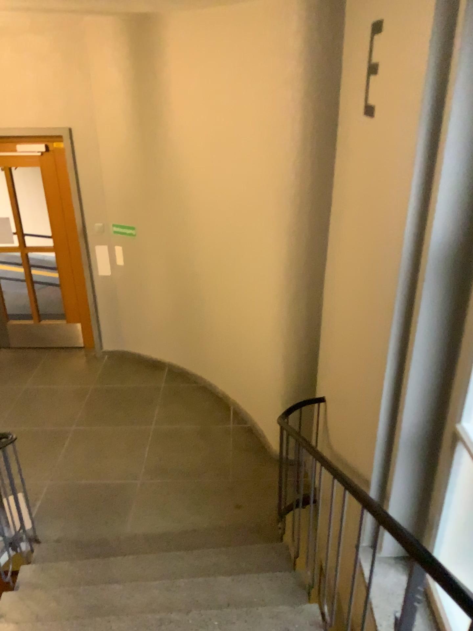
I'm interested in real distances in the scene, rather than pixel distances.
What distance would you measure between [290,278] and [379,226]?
1.40 metres

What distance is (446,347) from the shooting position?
2074 millimetres

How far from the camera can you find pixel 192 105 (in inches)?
167

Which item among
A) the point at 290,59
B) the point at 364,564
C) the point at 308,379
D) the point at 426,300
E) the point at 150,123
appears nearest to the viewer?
the point at 426,300

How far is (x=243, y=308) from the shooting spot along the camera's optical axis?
172 inches

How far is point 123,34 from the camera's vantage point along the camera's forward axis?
15.0 ft

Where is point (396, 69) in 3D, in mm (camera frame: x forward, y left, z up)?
(1943, -602, 895)

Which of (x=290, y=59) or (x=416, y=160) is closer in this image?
(x=416, y=160)

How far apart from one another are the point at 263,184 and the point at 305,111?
0.69 m

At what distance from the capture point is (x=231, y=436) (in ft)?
15.2

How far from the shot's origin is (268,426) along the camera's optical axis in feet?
14.2

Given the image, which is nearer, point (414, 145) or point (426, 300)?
point (414, 145)

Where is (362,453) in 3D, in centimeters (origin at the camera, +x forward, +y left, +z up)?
(258, -63, -72)

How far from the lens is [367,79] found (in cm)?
236

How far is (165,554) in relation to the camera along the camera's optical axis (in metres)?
3.21

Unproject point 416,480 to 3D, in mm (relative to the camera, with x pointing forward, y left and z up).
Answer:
(2354, -819, -778)

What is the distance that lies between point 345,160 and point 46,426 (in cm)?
354

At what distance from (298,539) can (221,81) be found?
3172 millimetres

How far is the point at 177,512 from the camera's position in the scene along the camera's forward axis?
149 inches

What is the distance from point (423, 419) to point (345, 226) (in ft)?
3.58

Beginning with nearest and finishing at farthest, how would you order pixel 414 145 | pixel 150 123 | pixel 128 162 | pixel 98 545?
pixel 414 145
pixel 98 545
pixel 150 123
pixel 128 162

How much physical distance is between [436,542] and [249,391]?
8.22ft

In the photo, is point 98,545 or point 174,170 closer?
point 98,545
